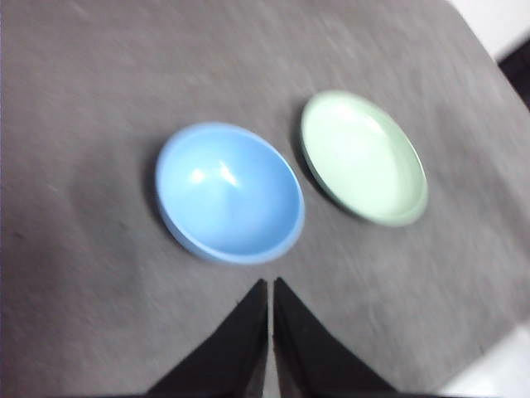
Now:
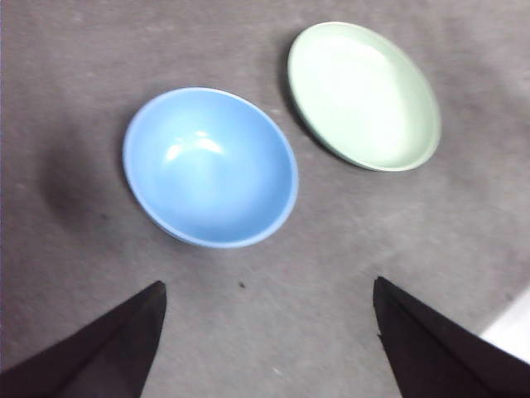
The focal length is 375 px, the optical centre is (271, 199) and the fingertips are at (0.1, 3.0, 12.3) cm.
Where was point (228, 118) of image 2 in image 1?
[248, 156]
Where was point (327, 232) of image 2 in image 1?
[321, 268]
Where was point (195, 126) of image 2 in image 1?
[218, 159]
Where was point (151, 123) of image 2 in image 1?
[182, 149]
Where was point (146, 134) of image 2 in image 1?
[177, 158]
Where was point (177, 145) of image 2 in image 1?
[201, 173]
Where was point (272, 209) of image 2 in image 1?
[277, 235]
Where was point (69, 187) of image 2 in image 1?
[96, 196]
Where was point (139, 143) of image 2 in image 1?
[170, 164]
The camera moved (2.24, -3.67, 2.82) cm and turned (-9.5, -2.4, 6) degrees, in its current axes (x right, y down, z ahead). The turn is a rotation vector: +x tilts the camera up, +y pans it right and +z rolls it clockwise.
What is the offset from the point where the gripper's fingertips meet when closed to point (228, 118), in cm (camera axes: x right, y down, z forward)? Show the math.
Same point in image 1: (248, 156)
Lens distortion: small
Without the rotation = (248, 156) rotated by (9.5, 2.4, -6) degrees = (255, 93)
Disparity in x = 255 − 228 = 27 px
Pixels from centre = 255 − 271 = -16 px
Depth = (focal length × move right − pixels from centre × move ahead) ÷ disparity = (375 × 2.24 − (-16) × 2.82) ÷ 27 = (840 − (-45.12)) ÷ 27 = 885.12 ÷ 27 = 32.8 cm
Right of the camera = (x − centre x) × depth ÷ focal length = (228 − 271) × 32.8 ÷ 375 = -3.8 cm
Down from the camera = (y − centre y) × depth ÷ focal length = (118 − 199) × 32.8 ÷ 375 = -7.1 cm
From the fingertips = (right, down, depth) − fingertips = (-3.8, -7.1, 32.8) − (0.1, 3.0, 12.3) = (-3.9, -10.1, 20.5) cm
Is that point where the fingertips would close? no
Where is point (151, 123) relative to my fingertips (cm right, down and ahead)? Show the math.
Same point in image 1: (182, 149)
Lens distortion: small
Without the rotation = (182, 149) rotated by (9.5, 2.4, -6) degrees = (188, 94)
Disparity in x = 188 − 151 = 37 px
Pixels from centre = 188 − 271 = -83 px
Depth = (focal length × move right − pixels from centre × move ahead) ÷ disparity = (375 × 2.24 − (-83) × 2.82) ÷ 37 = (840 − (-234.06)) ÷ 37 = 1074.06 ÷ 37 = 29.0 cm
Right of the camera = (x − centre x) × depth ÷ focal length = (151 − 271) × 29.0 ÷ 375 = -9.3 cm
Down from the camera = (y − centre y) × depth ÷ focal length = (123 − 199) × 29.0 ÷ 375 = -5.9 cm
From the fingertips = (right, down, depth) − fingertips = (-9.3, -5.9, 29.0) − (0.1, 3.0, 12.3) = (-9.4, -8.9, 16.7) cm
Is that point where the fingertips would close? no
